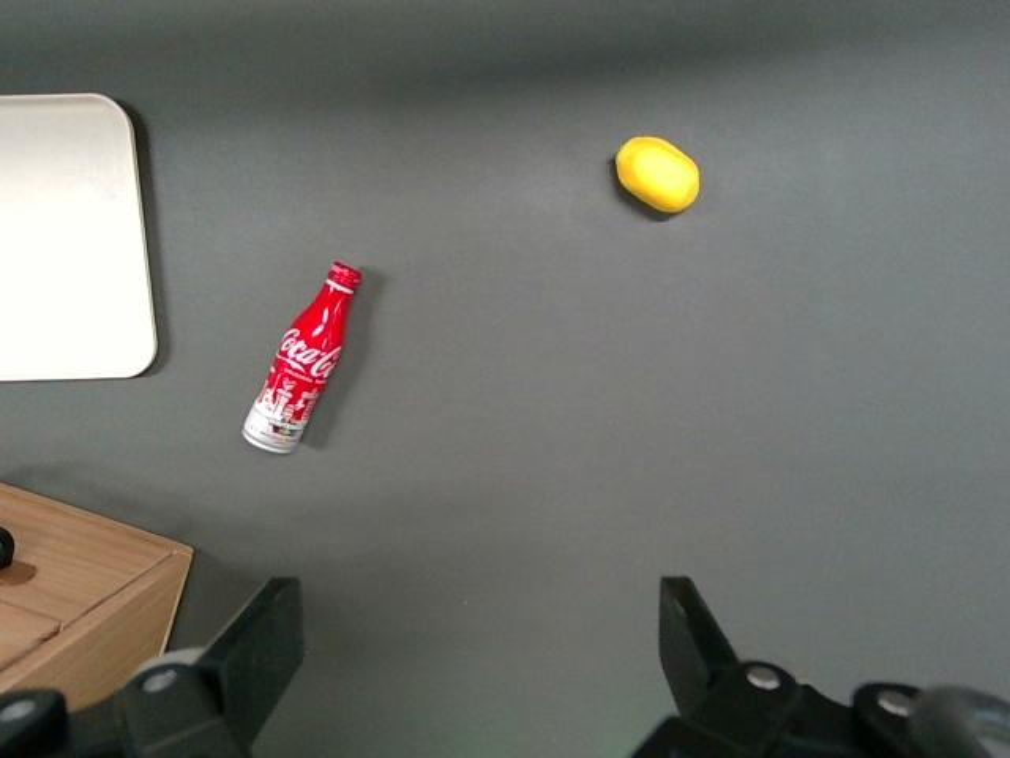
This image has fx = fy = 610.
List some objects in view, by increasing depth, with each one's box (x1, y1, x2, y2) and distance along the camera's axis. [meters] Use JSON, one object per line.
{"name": "wooden box", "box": [0, 483, 193, 709], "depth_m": 0.491}
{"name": "yellow lemon", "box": [615, 136, 701, 213], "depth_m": 0.539}
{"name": "red coca-cola bottle", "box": [243, 262, 361, 453], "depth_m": 0.551}
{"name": "white tray", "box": [0, 95, 156, 381], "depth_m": 0.597}

